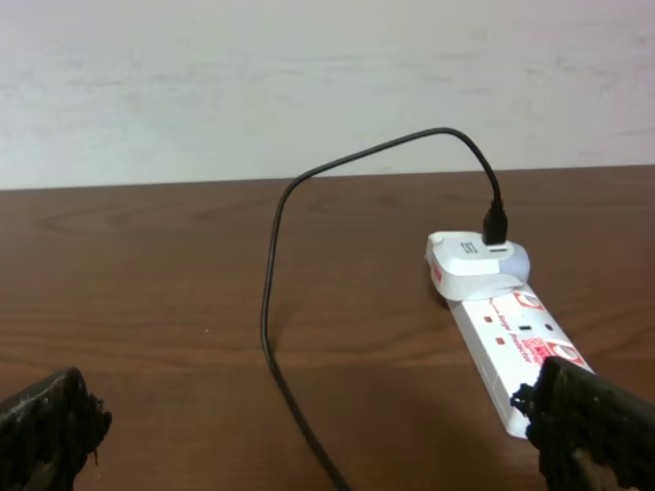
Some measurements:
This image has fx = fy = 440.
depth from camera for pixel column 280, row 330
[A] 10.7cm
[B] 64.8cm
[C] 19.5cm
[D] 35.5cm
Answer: [D] 35.5cm
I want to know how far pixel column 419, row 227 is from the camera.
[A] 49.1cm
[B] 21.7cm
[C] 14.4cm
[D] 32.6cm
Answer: [A] 49.1cm
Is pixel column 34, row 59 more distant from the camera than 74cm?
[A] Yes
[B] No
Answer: [B] No
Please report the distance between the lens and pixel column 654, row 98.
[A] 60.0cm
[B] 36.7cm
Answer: [A] 60.0cm
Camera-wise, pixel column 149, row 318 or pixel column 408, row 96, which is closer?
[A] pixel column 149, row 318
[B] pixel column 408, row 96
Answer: [A] pixel column 149, row 318
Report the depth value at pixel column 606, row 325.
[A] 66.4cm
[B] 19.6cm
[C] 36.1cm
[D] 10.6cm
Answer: [C] 36.1cm
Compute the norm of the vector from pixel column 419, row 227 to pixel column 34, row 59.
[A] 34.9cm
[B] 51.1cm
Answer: [B] 51.1cm
